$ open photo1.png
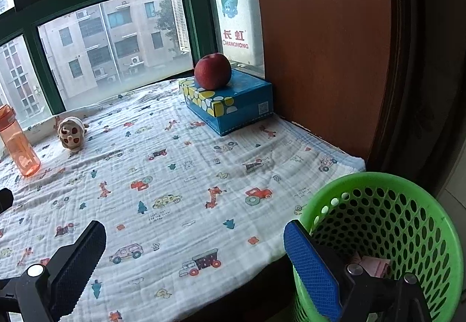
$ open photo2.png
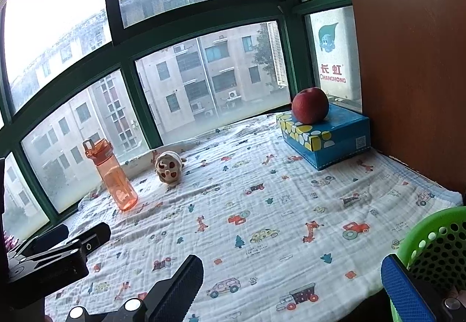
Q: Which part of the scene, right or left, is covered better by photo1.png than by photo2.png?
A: right
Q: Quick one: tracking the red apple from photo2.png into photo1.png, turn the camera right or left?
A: left
